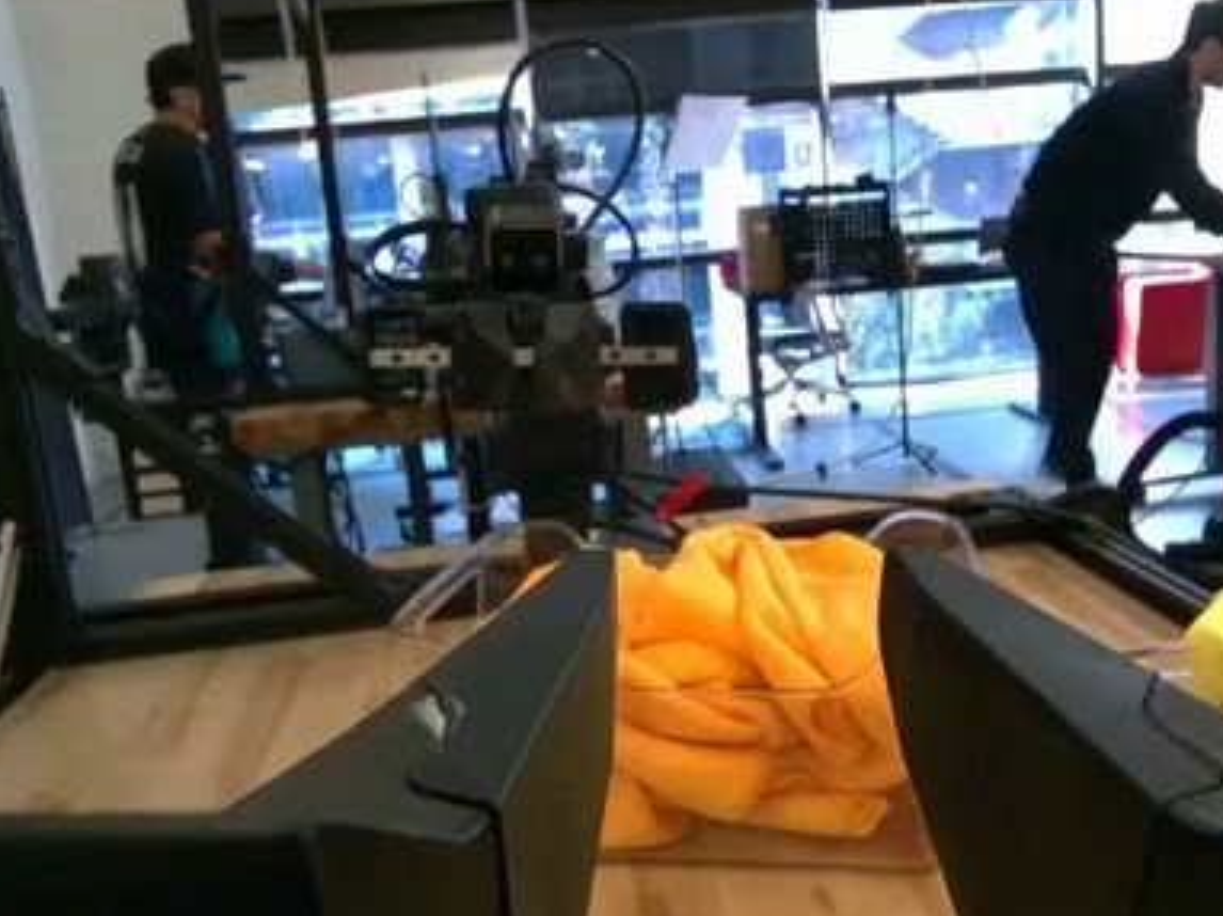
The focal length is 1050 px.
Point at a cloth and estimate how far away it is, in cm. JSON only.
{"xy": [757, 719], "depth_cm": 43.7}
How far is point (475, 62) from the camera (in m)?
4.398
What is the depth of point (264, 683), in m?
0.664
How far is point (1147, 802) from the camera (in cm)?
6.2
